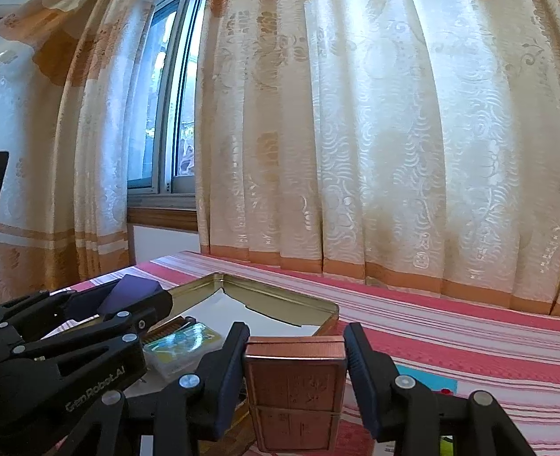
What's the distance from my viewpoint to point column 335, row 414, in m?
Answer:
Looks like 0.093 meters.
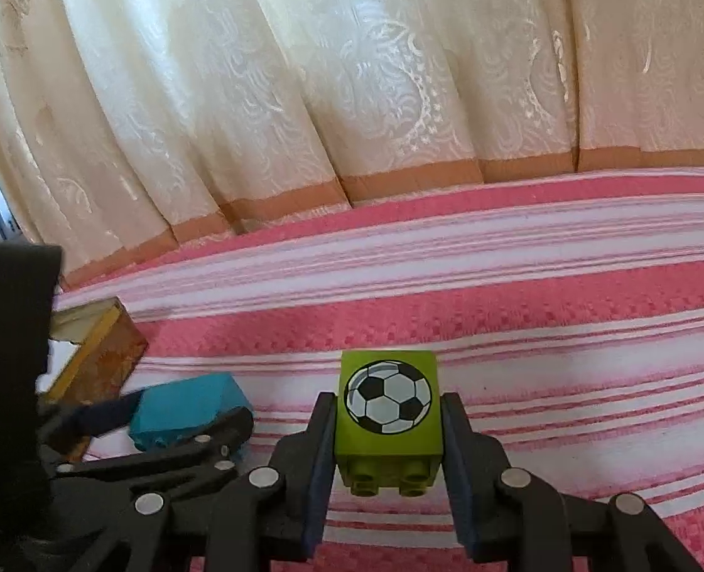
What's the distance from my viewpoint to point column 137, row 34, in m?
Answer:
Looks like 0.344 meters.
